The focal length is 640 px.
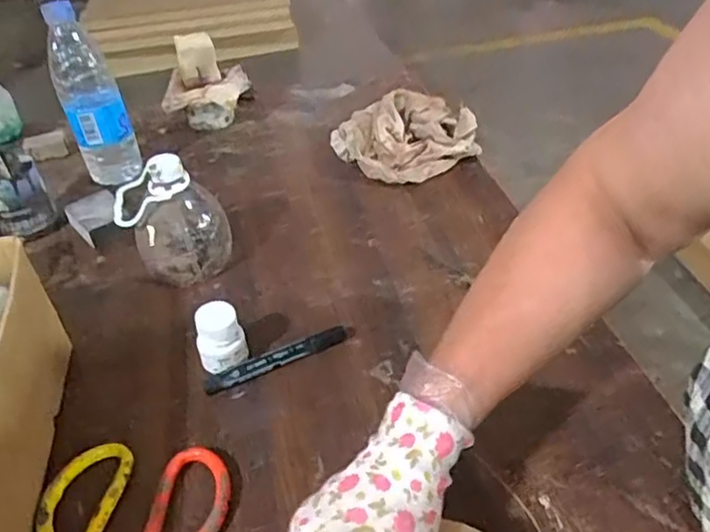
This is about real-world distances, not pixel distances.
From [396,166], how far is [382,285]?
188 mm

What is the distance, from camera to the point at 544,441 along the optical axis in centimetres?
47.3

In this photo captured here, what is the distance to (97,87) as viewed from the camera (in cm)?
73.8

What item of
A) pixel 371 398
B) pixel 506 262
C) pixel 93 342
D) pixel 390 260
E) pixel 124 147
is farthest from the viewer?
pixel 124 147

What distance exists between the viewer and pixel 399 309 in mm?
594

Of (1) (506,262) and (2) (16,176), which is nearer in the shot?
(1) (506,262)

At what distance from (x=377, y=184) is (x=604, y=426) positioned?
390 mm

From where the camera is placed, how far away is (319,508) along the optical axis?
347 mm

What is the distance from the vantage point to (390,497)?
13.26 inches

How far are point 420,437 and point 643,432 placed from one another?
0.713 feet

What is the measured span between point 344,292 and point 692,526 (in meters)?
0.34

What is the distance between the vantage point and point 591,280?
38.1 centimetres

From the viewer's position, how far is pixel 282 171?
783mm

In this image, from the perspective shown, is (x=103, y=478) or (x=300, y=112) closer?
(x=103, y=478)

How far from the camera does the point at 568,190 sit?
39.3 centimetres

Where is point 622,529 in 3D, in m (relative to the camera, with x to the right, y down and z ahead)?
(0.176, 0.174, 0.421)

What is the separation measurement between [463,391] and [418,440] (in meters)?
0.04

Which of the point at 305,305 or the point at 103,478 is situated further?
the point at 305,305

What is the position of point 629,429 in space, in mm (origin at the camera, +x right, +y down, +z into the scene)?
(206, 122, 478)

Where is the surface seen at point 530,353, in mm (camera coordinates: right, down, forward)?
(105, 52, 380)

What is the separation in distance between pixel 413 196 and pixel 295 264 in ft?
0.57

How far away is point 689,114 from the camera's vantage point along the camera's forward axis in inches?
11.73

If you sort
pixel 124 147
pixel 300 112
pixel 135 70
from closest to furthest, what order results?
pixel 124 147 < pixel 300 112 < pixel 135 70
